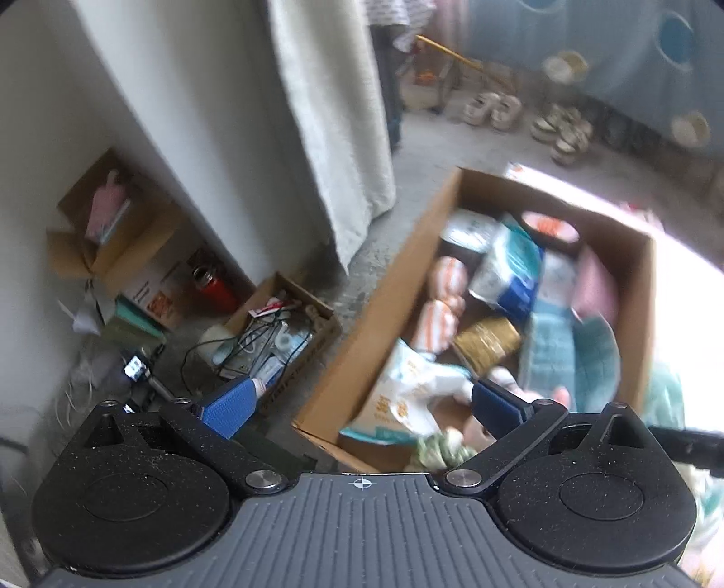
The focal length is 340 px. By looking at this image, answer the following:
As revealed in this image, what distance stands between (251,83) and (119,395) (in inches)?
38.34

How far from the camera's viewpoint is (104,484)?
0.154 ft

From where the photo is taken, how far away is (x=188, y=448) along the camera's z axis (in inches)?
2.83

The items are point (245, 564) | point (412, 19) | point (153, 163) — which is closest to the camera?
point (245, 564)

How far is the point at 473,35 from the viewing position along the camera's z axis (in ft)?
3.478

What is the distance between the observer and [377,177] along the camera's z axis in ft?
2.960

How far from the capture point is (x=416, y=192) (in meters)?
1.072

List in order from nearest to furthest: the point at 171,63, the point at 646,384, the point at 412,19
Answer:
the point at 646,384
the point at 171,63
the point at 412,19

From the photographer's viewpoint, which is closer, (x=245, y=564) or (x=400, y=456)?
(x=245, y=564)

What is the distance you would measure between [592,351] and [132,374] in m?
1.012

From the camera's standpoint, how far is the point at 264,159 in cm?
67.1

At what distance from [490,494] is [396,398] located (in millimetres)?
279

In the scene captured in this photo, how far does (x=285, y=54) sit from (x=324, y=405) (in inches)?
19.91

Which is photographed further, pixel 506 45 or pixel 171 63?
pixel 506 45

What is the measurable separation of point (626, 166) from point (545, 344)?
1.257 metres

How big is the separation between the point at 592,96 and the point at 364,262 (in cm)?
114.4

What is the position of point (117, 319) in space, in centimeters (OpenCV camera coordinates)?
(-70.1, 4.8, 78.1)

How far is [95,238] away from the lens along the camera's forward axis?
2.138 ft

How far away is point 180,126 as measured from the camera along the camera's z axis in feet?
1.570

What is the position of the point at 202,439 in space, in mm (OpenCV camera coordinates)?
(-40, 34, 72)

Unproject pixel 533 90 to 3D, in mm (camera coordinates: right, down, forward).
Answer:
(756, -953, 1169)

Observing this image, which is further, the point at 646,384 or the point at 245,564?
the point at 646,384

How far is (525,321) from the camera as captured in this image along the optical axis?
37.4cm
